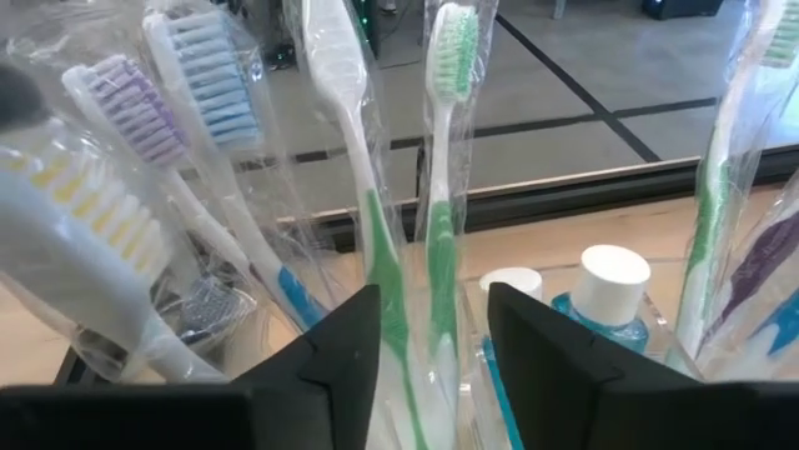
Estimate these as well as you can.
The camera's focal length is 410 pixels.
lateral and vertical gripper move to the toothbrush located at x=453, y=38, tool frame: Right: 6 mm, up: 68 mm.
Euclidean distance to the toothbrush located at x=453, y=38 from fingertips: 81 mm.
